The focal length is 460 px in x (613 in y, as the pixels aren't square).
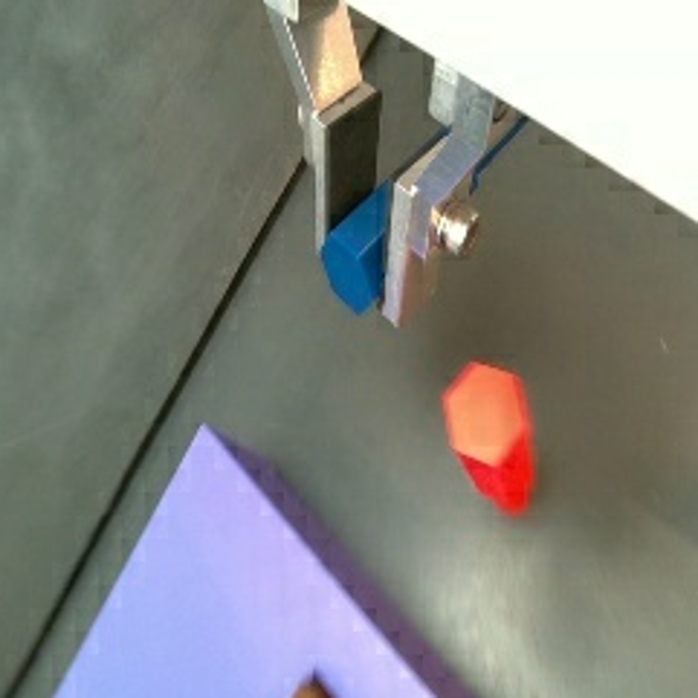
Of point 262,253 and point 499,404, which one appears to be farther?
point 262,253

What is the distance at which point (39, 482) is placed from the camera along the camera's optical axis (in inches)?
10.88

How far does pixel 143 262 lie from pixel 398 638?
226 mm

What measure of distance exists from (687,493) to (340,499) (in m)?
0.15

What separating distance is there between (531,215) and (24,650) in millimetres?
363

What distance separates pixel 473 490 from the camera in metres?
0.22

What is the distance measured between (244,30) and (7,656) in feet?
1.10

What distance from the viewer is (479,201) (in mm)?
261

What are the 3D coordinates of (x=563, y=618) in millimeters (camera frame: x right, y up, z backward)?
(90, -85, -188)

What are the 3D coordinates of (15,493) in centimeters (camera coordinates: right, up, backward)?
(-20.5, -6.7, -27.3)

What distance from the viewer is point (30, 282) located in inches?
10.58

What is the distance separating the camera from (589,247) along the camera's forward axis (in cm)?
23.0

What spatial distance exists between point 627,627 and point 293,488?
16.2cm

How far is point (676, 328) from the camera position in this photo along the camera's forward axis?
0.671ft

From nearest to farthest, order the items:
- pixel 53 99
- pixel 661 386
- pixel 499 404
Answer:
pixel 499 404 < pixel 661 386 < pixel 53 99

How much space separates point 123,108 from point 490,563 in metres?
0.28

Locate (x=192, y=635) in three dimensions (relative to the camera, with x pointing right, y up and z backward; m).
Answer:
(-0.066, -0.091, -0.189)

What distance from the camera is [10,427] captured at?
10.64 inches

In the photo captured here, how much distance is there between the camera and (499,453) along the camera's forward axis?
4.76 inches

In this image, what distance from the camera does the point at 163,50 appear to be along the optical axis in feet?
0.93

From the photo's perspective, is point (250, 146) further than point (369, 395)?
Yes

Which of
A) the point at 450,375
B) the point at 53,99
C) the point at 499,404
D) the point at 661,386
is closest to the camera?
the point at 499,404

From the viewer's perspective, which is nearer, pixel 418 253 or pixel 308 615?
pixel 418 253
